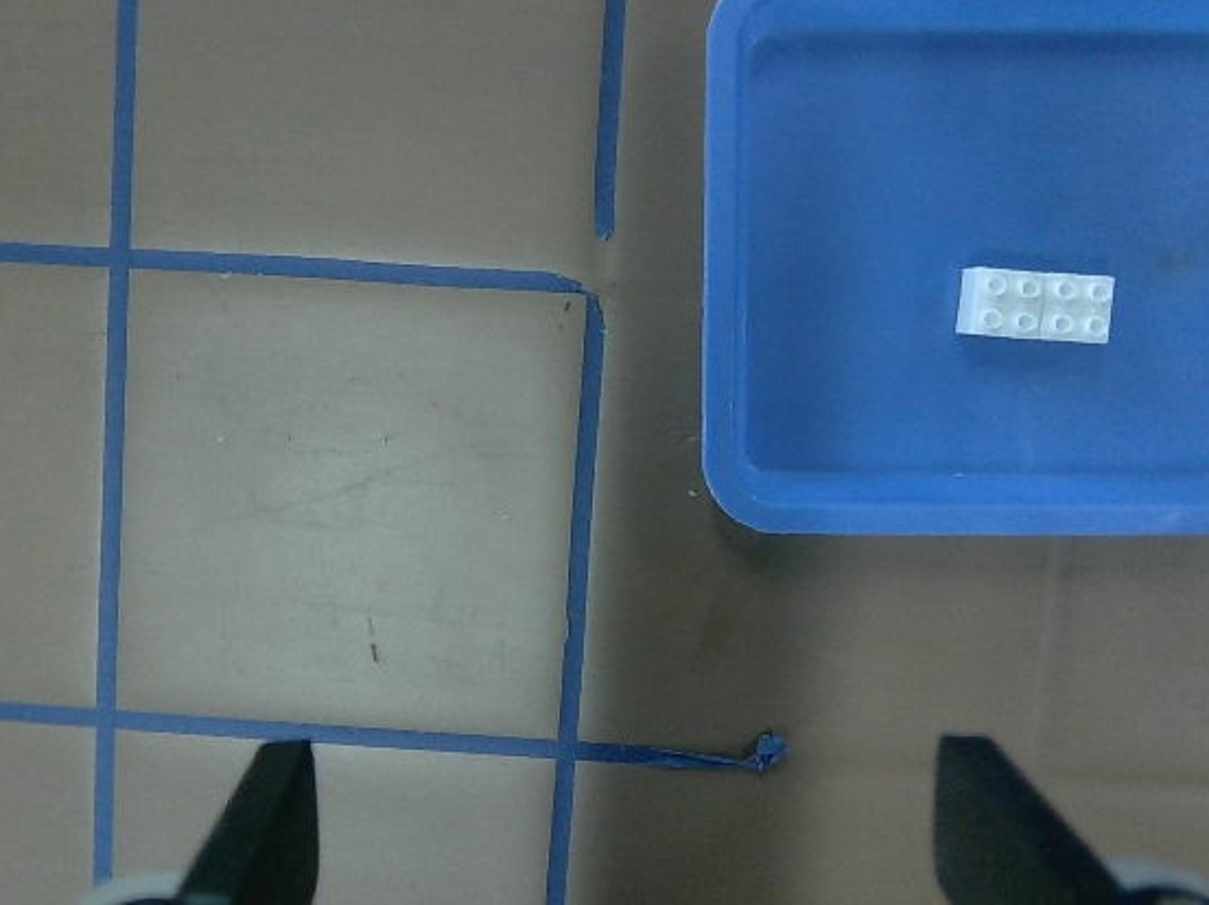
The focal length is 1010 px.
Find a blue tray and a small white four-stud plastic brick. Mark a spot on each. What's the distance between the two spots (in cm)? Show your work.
Blue tray: pixel (923, 119), depth ≈ 49.3 cm
Small white four-stud plastic brick: pixel (1019, 304), depth ≈ 48.0 cm
Difference in the image plane ≈ 10.0 cm
Depth difference = 49.3 − 48.0 = 1.3 cm
Distance = √(difference in the image plane² + depth difference²) = √(10.0² + 1.3²) = 10.1 cm
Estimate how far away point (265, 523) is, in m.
0.520
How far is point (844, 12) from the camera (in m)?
0.481
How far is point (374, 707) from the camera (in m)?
0.526
